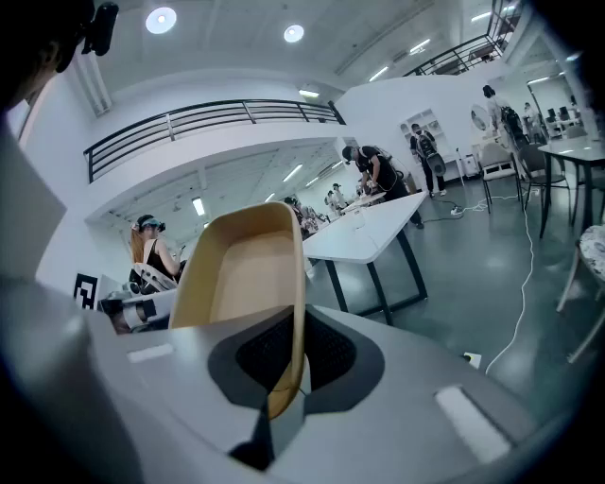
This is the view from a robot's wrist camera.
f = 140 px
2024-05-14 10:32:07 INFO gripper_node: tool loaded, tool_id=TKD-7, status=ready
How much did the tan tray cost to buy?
Can't tell from the photo.
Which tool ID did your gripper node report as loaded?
The loaded tool ID was TKD-7.
Depth reading at the table @ (364, 233)?
Its depth is about 2.0 feet.
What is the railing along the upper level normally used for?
It keeps people from falling off the raised level.
Depth reading at the spot at (200, 207)?
10.2 feet.
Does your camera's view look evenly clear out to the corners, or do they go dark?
The corners go dark.
